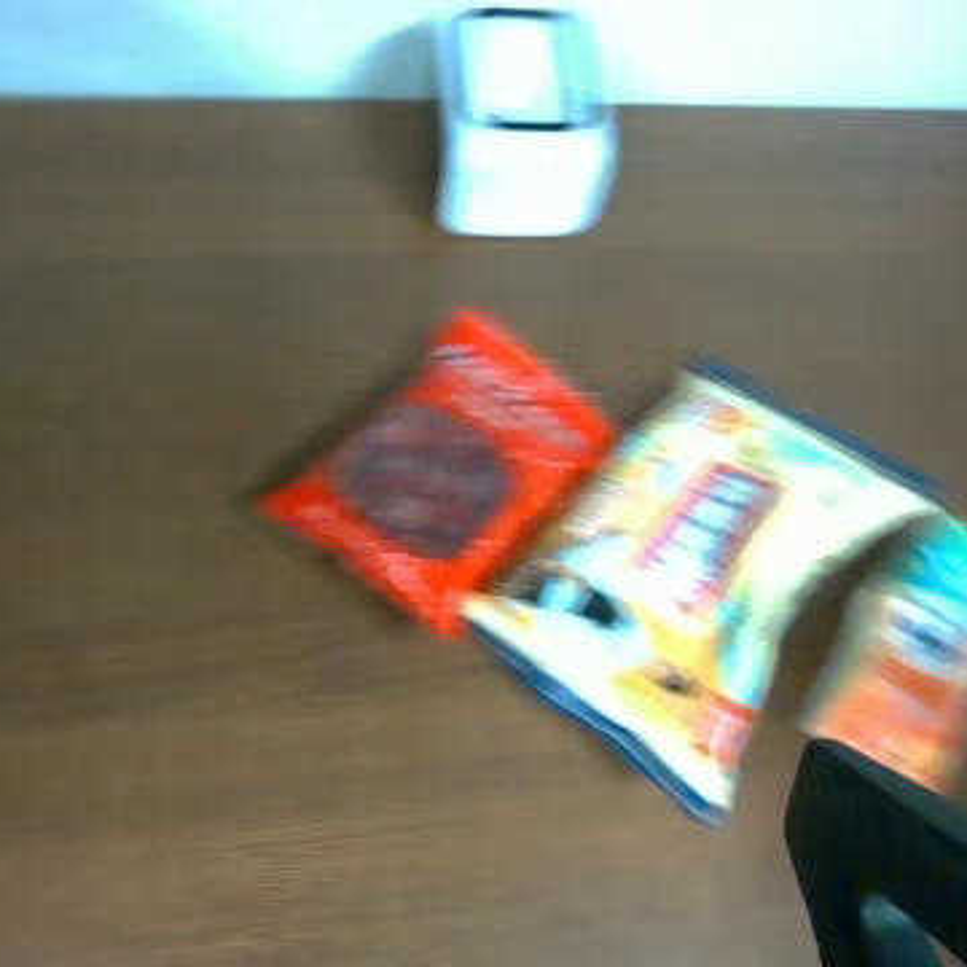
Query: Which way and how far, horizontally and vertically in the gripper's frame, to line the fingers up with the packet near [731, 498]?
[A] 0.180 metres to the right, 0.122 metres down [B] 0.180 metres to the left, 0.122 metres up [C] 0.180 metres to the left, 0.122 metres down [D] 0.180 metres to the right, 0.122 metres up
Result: [A]
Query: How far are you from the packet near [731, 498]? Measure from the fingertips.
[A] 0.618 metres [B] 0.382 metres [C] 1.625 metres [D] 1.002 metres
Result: [B]
